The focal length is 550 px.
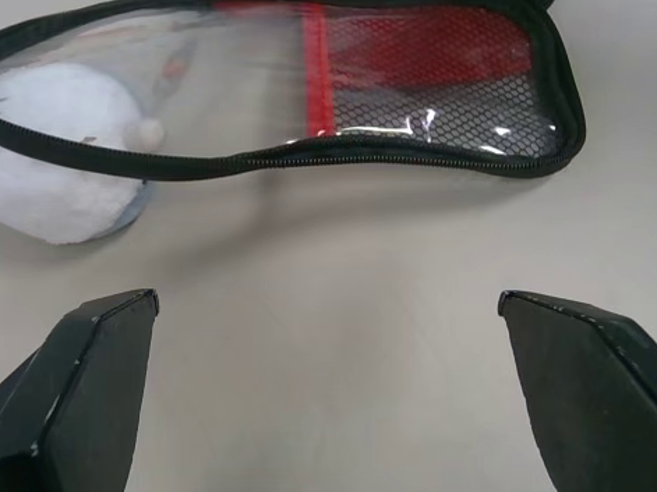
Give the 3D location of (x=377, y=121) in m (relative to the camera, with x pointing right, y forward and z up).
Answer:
(0.020, 0.233, 0.052)

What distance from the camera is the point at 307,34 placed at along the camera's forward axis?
27.5 cm

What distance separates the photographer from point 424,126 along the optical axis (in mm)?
237

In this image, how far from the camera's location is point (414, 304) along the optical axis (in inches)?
8.28

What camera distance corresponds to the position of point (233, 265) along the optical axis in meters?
0.226

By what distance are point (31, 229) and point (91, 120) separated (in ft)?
0.180

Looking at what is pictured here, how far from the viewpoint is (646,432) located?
0.217 feet

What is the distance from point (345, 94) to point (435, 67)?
0.050 metres

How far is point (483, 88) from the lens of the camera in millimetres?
256

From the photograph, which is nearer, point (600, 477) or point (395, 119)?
point (600, 477)

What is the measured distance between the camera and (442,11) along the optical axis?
282 millimetres

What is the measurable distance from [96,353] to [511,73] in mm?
243

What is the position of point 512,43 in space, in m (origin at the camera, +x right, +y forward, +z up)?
(0.088, 0.271, 0.097)

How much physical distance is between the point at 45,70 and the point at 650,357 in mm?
242

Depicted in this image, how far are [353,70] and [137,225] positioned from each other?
0.122 metres

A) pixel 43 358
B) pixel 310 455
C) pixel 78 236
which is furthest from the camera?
pixel 78 236

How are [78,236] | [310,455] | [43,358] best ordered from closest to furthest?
[43,358]
[310,455]
[78,236]

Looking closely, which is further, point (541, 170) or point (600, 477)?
point (541, 170)

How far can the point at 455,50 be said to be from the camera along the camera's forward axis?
0.268 m

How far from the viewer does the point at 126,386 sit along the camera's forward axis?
3.16 inches

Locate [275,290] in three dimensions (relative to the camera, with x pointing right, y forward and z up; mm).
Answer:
(-21, 217, -18)

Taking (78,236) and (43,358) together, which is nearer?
(43,358)

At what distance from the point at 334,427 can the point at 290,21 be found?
22.1cm
